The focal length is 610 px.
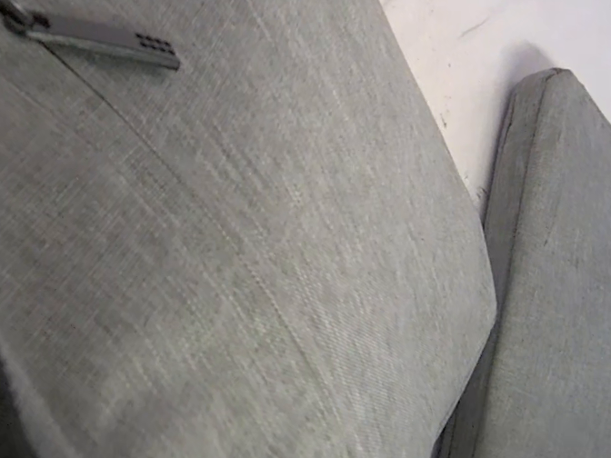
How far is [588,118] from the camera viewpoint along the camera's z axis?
0.460m

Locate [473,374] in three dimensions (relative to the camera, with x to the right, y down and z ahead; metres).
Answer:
(0.089, 0.079, 0.388)

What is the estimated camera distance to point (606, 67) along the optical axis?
1.820 feet

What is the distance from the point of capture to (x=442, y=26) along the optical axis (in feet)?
1.333

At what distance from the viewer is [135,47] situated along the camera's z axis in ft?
0.472

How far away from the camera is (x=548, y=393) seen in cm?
40.8

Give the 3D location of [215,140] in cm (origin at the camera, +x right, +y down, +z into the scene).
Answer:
(-2.5, -2.2, 16.3)

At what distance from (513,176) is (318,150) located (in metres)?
0.248

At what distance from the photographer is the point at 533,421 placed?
15.65 inches

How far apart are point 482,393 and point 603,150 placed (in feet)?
0.617

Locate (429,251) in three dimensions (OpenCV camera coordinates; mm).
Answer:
(51, 10, 297)

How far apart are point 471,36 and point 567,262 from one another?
14.3 cm

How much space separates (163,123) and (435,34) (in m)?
0.286

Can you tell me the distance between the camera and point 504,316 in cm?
39.3

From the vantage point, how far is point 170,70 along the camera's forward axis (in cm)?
15.3

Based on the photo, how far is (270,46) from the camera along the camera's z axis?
186 mm
